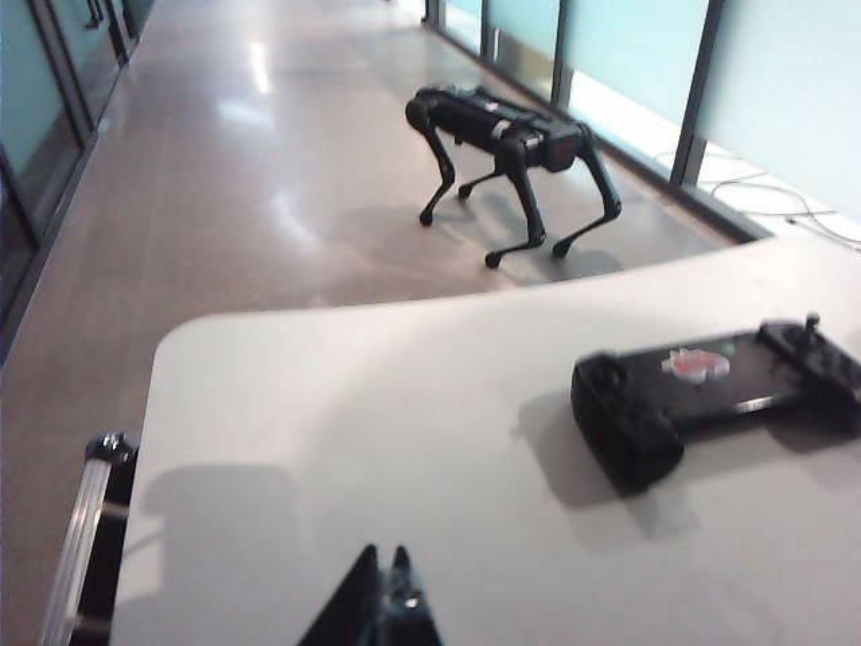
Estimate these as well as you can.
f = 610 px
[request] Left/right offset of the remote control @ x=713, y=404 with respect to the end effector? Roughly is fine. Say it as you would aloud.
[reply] Right by two hundred millimetres.
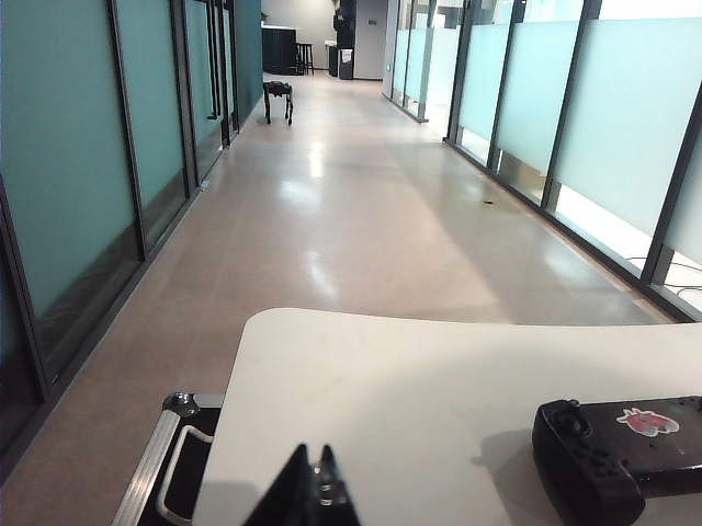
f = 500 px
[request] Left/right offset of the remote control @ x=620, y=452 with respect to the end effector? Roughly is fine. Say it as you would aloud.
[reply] Right by two hundred six millimetres.
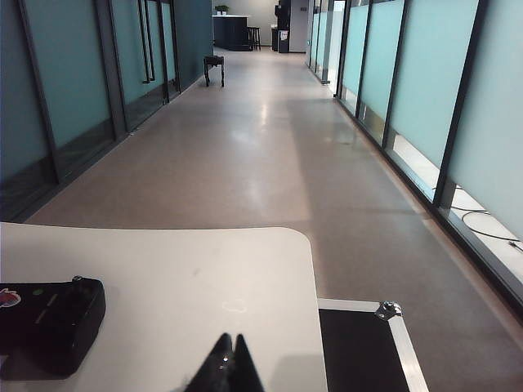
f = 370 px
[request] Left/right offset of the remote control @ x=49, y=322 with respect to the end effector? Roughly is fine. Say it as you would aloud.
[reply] Left by two hundred ten millimetres.
